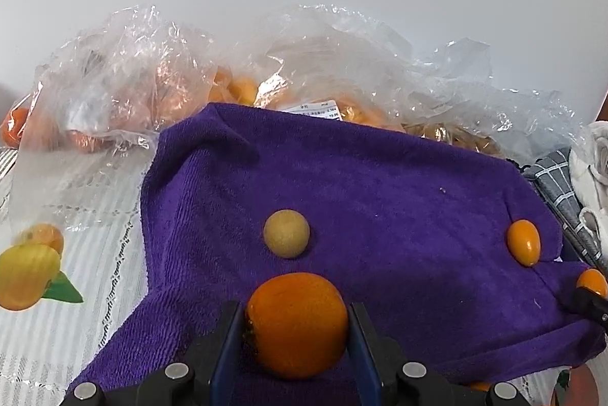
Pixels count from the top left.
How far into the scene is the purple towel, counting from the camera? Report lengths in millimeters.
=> The z-distance from the camera to the purple towel is 244 mm.
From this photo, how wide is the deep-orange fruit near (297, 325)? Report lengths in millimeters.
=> Edge to edge, the deep-orange fruit near (297, 325) spans 34 mm.
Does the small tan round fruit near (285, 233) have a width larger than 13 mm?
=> Yes
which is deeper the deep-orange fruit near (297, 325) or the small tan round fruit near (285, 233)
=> When the deep-orange fruit near (297, 325) and the small tan round fruit near (285, 233) are compared by camera distance, the farther is the small tan round fruit.
